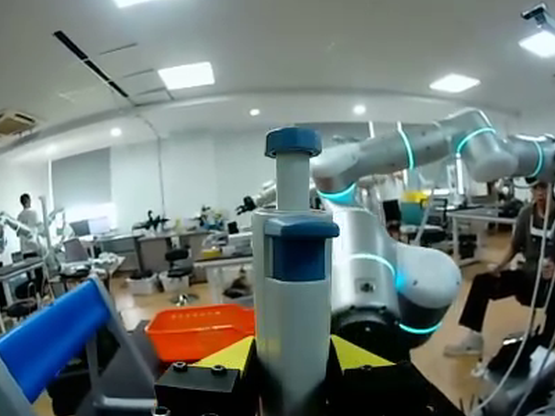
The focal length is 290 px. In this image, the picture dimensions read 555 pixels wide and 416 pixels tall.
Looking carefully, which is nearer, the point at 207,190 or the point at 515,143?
the point at 515,143

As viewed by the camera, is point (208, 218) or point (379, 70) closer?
point (379, 70)

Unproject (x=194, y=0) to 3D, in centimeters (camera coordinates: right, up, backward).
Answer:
(-62.4, 155.2, -173.2)

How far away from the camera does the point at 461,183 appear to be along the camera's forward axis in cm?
501.3

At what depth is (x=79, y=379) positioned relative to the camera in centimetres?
77.9

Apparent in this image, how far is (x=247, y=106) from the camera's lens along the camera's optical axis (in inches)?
167.31

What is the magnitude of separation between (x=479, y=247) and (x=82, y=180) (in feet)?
22.295

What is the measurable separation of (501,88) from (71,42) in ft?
18.421

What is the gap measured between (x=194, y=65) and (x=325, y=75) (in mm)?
1705

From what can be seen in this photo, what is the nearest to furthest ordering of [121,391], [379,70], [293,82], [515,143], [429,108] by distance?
[121,391] → [515,143] → [379,70] → [293,82] → [429,108]

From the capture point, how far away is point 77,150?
4.619 meters

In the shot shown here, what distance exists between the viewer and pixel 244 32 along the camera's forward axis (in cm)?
234.2

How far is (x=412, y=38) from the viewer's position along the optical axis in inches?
95.81

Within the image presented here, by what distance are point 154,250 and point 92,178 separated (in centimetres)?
204.8

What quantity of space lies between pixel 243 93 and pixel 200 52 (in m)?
1.329

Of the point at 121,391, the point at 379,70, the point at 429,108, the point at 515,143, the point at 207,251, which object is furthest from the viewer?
the point at 429,108

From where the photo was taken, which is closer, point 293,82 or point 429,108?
point 293,82

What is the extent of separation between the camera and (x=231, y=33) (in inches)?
92.09

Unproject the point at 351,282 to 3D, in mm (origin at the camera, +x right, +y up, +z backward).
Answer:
(85, -85, -323)

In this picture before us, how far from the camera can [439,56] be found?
9.076 ft

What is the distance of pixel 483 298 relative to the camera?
4.911 ft

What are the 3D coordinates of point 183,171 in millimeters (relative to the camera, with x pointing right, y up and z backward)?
(-1560, 626, -4732)

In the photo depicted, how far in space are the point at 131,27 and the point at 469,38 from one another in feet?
10.405
